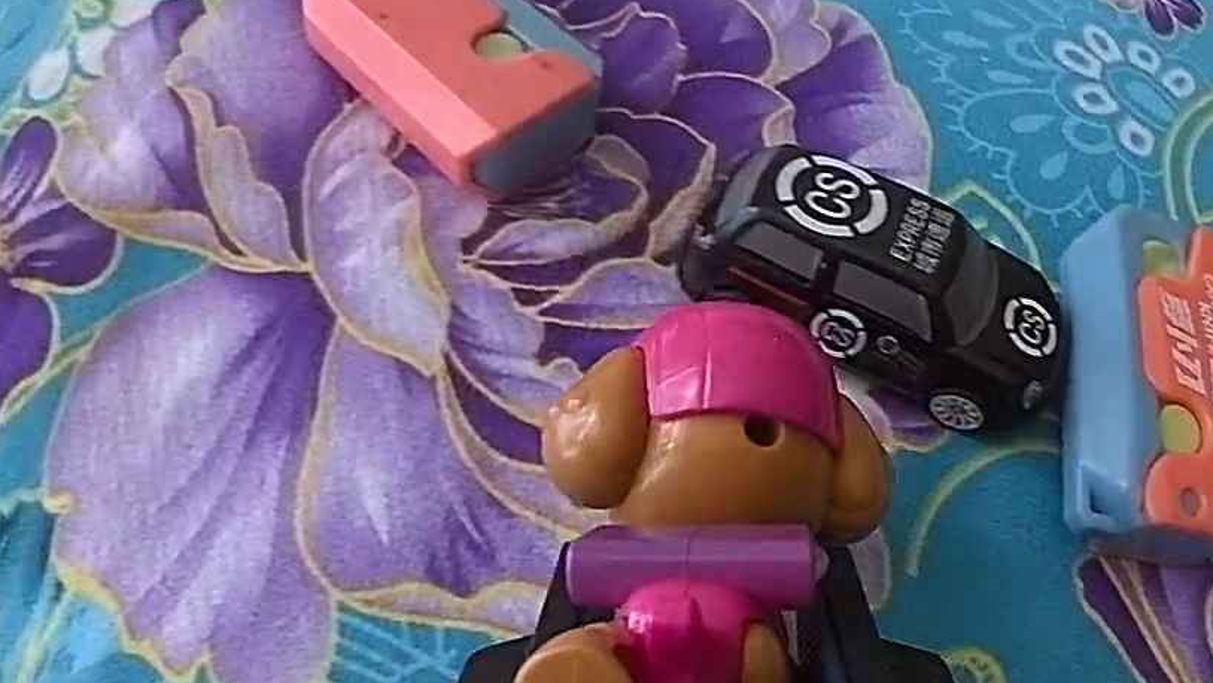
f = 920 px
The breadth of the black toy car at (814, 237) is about 3 centimetres.
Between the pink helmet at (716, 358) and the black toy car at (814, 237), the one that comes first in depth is the pink helmet.
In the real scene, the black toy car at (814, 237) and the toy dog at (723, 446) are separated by 5 centimetres, point to point.
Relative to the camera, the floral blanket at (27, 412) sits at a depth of 13 centimetres.
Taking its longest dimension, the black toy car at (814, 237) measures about 7 centimetres.
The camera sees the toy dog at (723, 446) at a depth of 11 centimetres.
